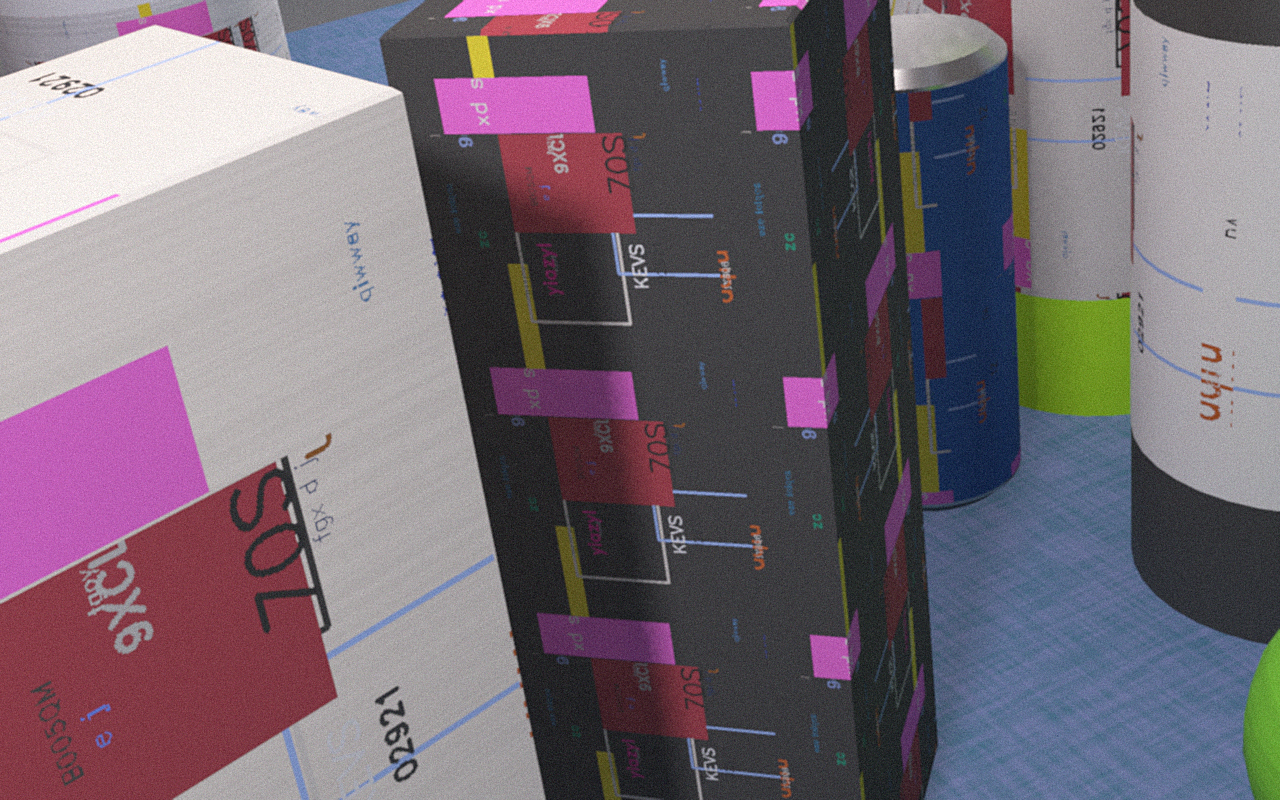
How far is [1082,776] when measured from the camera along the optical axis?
0.42 meters

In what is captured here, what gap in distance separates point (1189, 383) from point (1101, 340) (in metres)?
0.11

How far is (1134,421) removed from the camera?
0.47 m

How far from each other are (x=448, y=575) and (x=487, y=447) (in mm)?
82

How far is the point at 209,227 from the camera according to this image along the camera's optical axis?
212 millimetres

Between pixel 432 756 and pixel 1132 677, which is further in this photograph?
pixel 1132 677

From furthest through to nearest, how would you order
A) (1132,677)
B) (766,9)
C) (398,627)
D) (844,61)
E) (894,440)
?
(1132,677), (894,440), (844,61), (766,9), (398,627)

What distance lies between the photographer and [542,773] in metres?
0.37

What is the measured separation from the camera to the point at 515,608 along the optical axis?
0.35 metres

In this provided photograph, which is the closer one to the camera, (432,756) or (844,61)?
(432,756)

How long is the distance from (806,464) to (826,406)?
0.040 ft

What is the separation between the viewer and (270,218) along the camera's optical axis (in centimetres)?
21.7

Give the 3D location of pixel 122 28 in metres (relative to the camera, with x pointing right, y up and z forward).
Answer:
(-0.153, 0.110, 0.535)

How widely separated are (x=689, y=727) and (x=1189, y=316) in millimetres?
162

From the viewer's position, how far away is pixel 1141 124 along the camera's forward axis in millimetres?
422

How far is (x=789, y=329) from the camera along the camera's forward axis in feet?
0.99

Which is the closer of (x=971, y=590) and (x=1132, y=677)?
(x=1132, y=677)

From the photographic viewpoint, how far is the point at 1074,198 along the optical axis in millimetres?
525

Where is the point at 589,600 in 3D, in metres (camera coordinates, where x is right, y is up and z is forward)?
(-0.010, -0.038, 0.345)

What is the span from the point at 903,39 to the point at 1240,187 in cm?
11.4

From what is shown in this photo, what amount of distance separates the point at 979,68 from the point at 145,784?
30.8 centimetres

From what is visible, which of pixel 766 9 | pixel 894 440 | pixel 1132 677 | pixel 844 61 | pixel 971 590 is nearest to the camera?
pixel 766 9

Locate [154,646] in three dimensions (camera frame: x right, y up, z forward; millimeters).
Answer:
(-60, -30, 223)
